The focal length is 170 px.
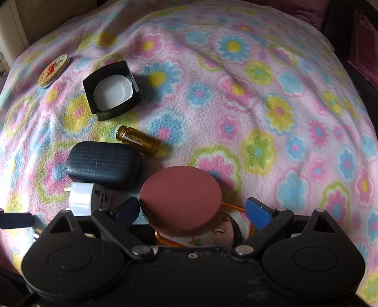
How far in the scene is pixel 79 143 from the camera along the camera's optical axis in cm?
16.0

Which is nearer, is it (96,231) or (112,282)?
(112,282)

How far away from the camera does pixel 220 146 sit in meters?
0.199

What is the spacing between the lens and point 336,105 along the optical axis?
23.2 centimetres

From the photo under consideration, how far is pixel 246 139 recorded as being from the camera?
20.3 centimetres

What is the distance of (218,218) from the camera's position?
5.78 inches

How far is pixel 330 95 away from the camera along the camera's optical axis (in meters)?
0.242

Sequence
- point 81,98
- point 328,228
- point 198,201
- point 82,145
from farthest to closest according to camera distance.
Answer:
point 81,98, point 82,145, point 198,201, point 328,228

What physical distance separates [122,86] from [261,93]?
0.189 m

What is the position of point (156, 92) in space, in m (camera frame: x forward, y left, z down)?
(0.208, 0.047, -0.080)

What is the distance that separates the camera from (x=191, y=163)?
19.0 cm

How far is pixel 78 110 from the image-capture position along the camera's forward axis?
0.192 meters

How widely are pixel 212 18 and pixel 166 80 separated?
0.261m

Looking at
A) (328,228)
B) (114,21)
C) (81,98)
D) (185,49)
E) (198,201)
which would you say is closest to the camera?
(328,228)

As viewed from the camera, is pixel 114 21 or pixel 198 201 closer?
pixel 198 201

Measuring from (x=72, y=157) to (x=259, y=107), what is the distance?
22.9 cm

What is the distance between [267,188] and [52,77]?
1.148 feet

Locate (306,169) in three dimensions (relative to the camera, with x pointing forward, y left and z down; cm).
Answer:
(19.2, -14.4, 1.8)

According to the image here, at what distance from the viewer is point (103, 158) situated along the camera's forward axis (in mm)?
155

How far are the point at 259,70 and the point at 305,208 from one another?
213 mm

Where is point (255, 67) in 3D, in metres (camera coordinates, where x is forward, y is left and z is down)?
(0.246, -0.099, -0.142)

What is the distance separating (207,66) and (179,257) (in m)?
0.230

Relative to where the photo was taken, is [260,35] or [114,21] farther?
[260,35]
